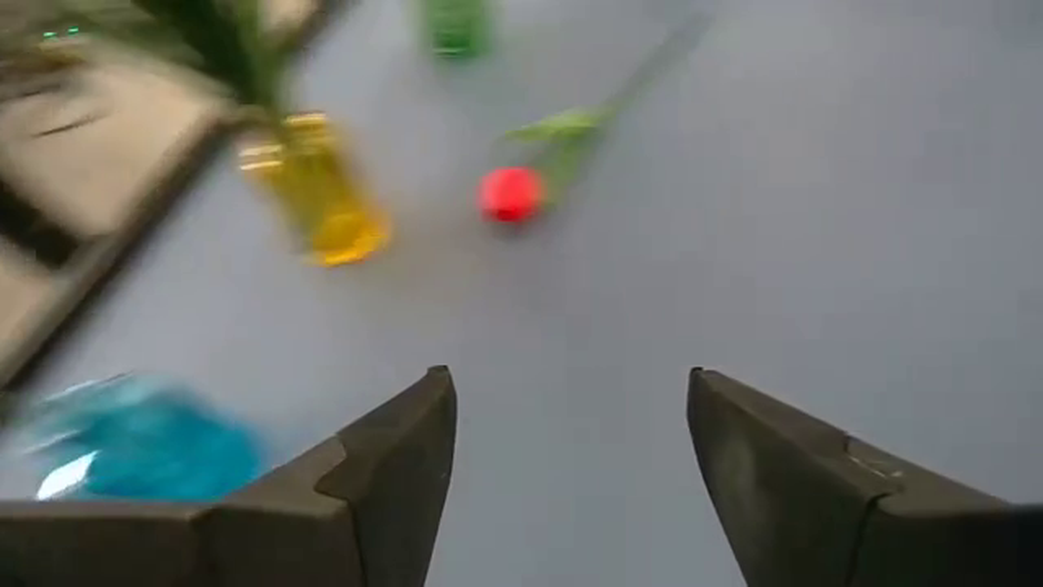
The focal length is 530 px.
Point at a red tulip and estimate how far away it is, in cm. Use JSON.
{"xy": [512, 185], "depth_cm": 38.3}
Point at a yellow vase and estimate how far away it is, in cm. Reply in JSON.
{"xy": [295, 162], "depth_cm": 32.6}
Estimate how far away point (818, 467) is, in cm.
6.6
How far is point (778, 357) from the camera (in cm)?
32.6
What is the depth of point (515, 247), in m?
0.388
